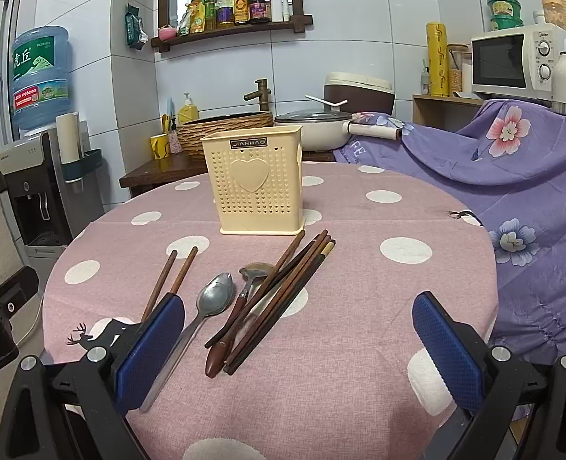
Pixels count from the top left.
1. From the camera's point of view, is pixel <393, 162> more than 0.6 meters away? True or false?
True
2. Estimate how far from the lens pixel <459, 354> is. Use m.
About 0.066 meters
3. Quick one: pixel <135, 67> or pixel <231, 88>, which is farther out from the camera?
Pixel <231, 88>
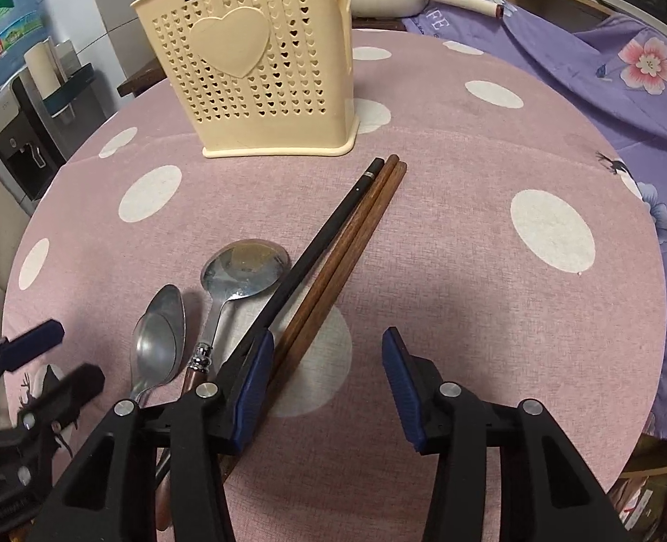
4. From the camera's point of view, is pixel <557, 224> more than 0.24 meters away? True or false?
False
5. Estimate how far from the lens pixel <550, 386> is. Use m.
About 0.106 meters
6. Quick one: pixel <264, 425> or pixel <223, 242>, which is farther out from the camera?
Pixel <223, 242>
